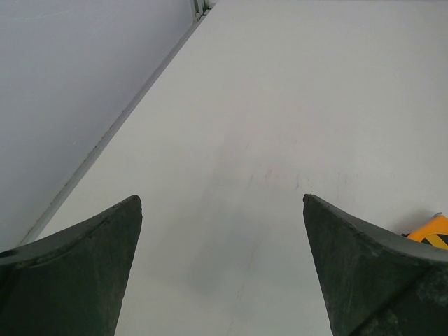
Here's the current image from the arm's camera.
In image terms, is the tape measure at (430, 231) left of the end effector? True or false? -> False
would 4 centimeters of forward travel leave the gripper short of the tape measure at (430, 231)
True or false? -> False
